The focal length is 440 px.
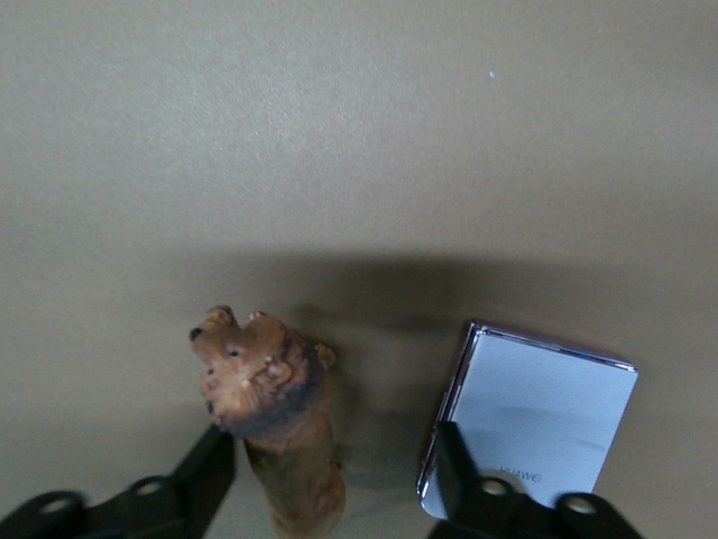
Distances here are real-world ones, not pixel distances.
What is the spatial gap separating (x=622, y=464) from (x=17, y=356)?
0.897 ft

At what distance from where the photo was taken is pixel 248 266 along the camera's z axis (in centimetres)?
17.8

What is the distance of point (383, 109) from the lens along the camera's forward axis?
0.169m

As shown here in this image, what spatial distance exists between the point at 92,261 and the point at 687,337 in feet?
0.844

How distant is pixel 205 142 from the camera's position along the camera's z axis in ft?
0.553

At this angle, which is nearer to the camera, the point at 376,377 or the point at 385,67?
the point at 385,67

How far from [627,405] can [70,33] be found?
276 millimetres

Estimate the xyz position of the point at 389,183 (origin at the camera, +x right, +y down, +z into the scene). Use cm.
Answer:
(1.1, -3.6, 17.5)

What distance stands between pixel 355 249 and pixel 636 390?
0.469ft

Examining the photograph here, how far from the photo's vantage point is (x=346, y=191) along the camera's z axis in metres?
0.175

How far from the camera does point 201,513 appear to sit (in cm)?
12.5

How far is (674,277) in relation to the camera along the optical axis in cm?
18.7

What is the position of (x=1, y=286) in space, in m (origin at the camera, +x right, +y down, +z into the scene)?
(-0.147, 0.005, 0.176)

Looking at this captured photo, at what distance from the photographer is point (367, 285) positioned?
182 mm

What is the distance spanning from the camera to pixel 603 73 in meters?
0.170

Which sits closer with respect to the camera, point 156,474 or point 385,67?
point 385,67
